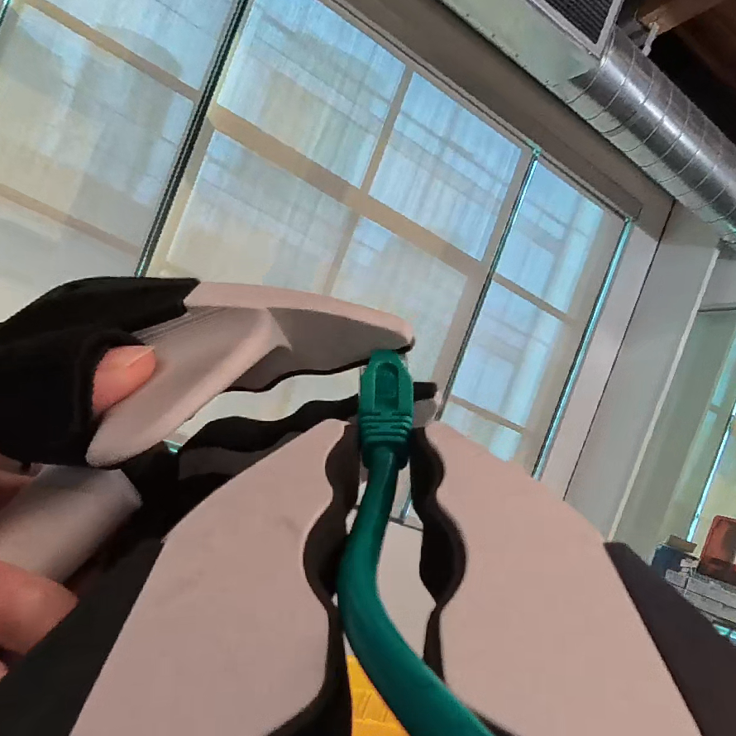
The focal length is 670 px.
Q: Looking at this photo, what's the depth of point (133, 196) in meters?
A: ~2.85m.
Q: Which one's further back, point (591, 430) or point (59, 143)?
A: Point (591, 430).
Q: Kindly provide the distance between point (59, 143) and point (451, 530). (Unit: meters)
A: ~3.01m.
Q: How far away from the viewer does point (417, 540) sit in meters?
A: ~3.31m.
Q: Give the depth of point (451, 530) relative to the camera. (Unit: meters)
A: ~0.09m.
